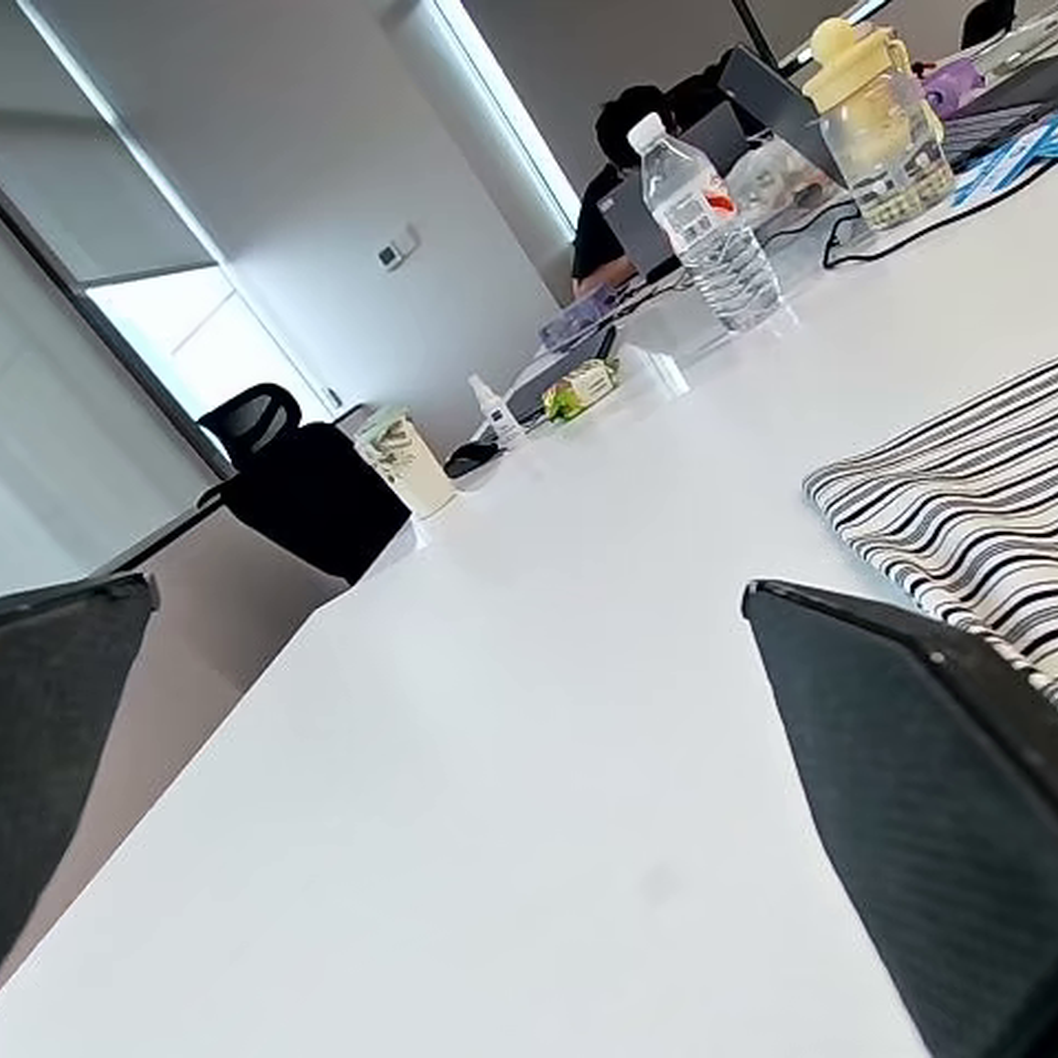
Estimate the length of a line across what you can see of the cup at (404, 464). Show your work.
True size ~ 7.5 cm
Endpoints: (383, 478), (428, 450)
Apparent size = sqrt((428 - 383)**2 + (478 - 450)**2) = 53 px
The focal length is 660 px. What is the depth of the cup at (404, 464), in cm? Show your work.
Depth = focal length * true size / apparent size = 660 * 7.5 / 53 = 93.4 cm
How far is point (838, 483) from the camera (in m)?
0.341
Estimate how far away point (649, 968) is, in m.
0.197
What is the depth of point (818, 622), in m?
0.078
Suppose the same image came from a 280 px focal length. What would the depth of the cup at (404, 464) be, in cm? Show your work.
Depth = focal length * true size / apparent size = 280 * 7.5 / 53 = 39.6 cm
